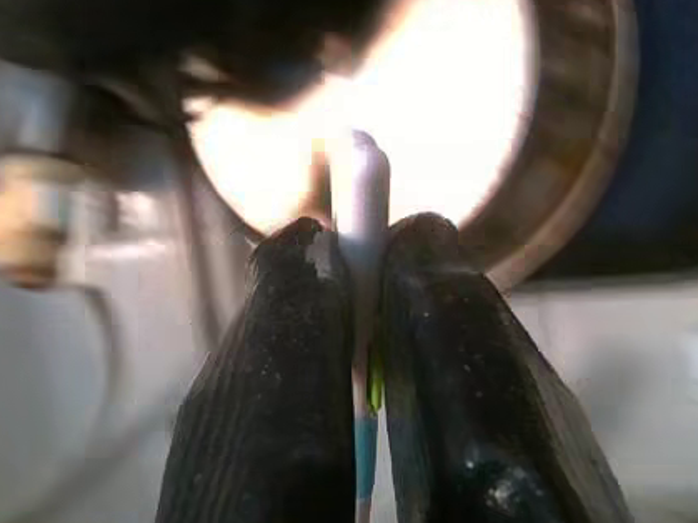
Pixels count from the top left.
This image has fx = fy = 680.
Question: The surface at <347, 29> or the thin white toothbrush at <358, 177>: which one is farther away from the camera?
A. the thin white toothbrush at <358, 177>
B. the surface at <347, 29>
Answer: B.

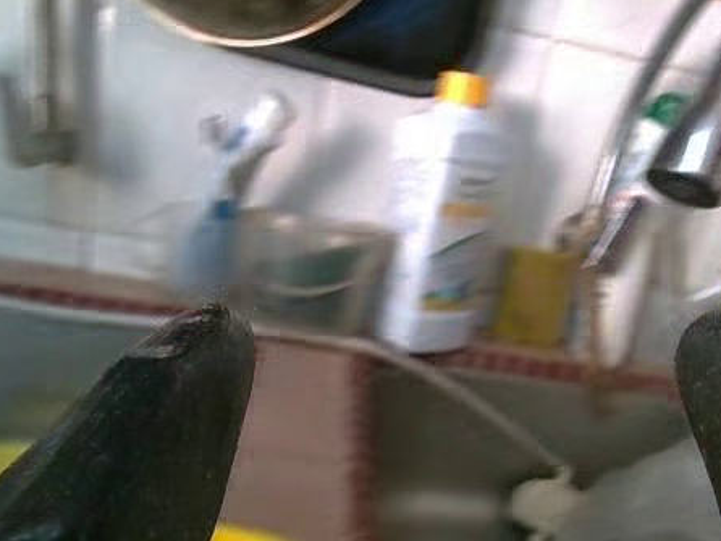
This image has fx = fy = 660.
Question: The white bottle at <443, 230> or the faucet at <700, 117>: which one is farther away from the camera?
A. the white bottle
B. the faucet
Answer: A.

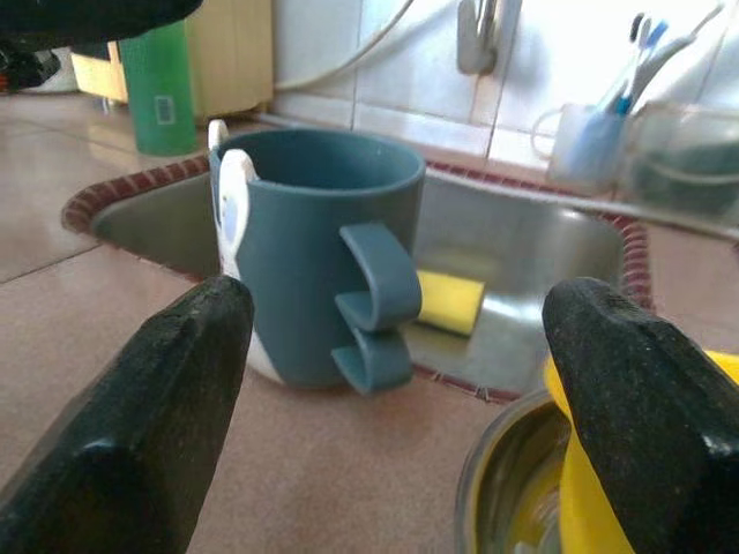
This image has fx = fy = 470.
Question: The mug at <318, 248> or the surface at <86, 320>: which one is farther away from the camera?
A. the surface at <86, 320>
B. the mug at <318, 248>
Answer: A.

